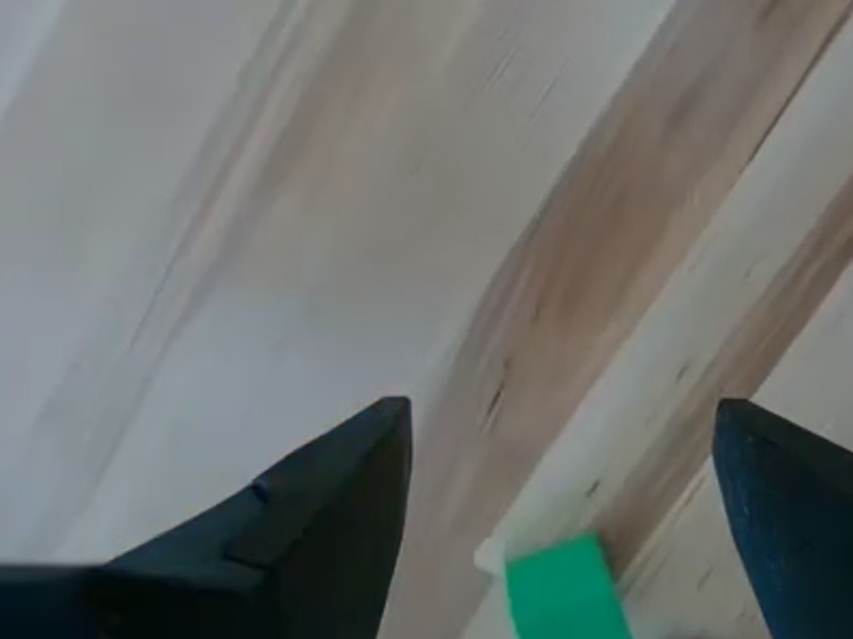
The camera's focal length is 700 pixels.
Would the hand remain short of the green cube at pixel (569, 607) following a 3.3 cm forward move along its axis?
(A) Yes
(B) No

A

